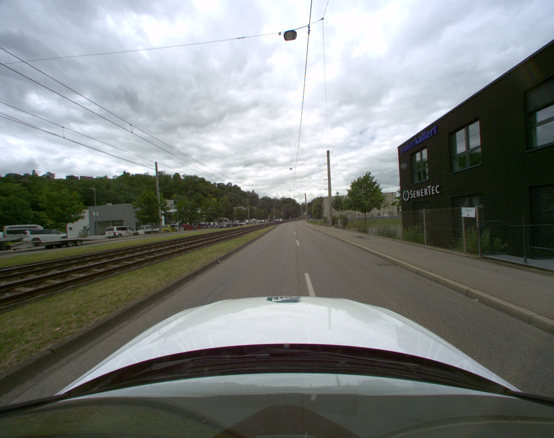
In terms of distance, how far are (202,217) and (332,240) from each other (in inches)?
2056

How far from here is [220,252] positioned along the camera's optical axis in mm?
9068

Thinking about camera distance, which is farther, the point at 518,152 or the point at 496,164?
the point at 496,164

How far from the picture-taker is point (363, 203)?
82.7 ft

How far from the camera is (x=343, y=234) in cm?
1690

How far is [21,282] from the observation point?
5606mm

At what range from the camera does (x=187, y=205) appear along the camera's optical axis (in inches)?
1878

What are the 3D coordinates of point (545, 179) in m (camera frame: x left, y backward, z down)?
(-9.97, -7.82, -1.42)

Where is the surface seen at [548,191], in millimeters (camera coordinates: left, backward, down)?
(-10093, -7822, -976)

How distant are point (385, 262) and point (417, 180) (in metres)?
12.6

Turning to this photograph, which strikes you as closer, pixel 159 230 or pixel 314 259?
pixel 314 259

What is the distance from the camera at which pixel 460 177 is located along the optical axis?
38.2 ft

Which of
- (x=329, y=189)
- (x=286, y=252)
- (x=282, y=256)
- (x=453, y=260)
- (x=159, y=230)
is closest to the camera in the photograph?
(x=453, y=260)

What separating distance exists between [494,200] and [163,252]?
55.1ft

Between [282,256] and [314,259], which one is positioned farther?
[282,256]

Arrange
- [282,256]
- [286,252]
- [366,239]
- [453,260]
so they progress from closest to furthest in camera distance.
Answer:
[453,260] < [282,256] < [286,252] < [366,239]

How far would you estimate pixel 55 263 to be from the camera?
29.9 ft

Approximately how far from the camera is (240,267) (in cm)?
672

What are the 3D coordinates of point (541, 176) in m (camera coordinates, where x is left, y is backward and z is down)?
(-10.00, -7.96, -1.54)

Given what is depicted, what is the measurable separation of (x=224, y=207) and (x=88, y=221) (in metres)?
36.6

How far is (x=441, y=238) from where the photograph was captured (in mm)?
8007

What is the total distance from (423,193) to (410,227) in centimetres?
513

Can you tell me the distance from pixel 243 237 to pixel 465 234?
14.5 m
